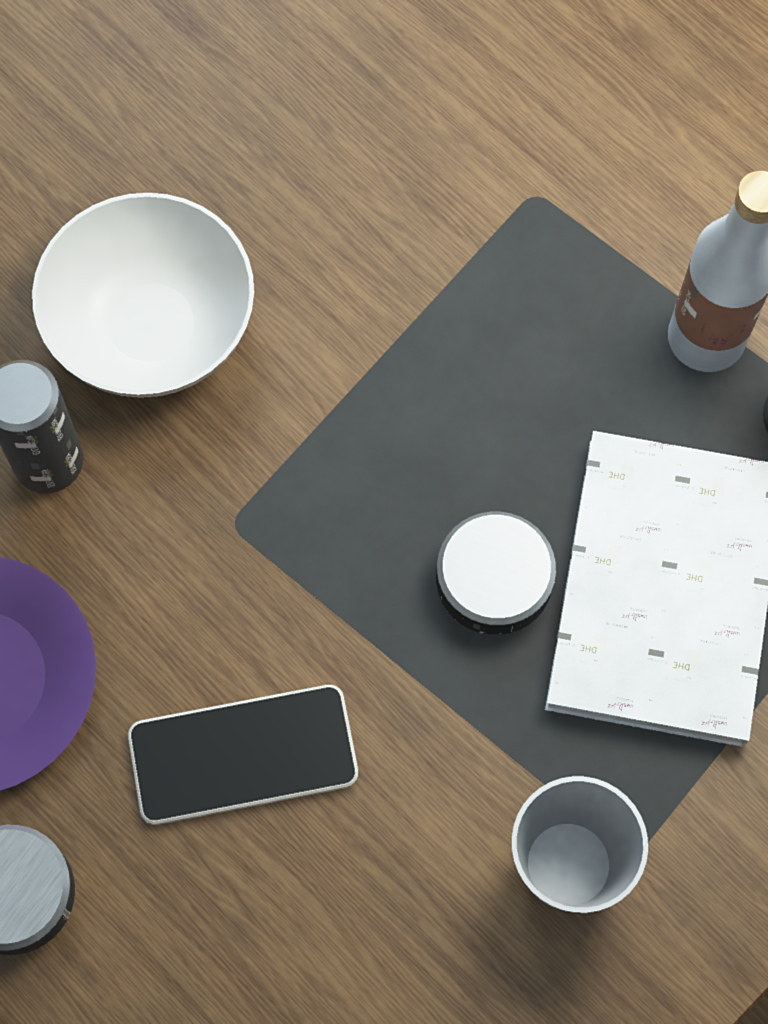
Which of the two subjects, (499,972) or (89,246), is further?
(89,246)

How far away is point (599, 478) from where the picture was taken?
148.4cm

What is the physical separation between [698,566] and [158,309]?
17.75 inches

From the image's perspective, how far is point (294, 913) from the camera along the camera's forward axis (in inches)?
55.21

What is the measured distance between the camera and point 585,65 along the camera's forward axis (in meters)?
1.622

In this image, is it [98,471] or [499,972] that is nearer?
[499,972]

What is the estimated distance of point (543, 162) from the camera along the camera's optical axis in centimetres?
159.3

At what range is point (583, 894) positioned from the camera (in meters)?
1.403

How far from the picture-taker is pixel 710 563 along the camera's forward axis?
1463 millimetres

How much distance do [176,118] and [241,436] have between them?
0.904 feet

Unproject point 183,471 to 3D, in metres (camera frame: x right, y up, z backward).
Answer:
(-0.149, 0.030, -1.508)

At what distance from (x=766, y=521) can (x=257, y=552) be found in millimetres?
371

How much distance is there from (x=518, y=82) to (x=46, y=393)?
1.595ft

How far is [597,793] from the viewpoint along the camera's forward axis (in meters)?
1.358

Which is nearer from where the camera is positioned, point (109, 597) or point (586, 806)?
point (586, 806)

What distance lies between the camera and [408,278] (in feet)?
5.119

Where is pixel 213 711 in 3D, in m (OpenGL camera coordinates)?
(-0.121, -0.142, -1.440)
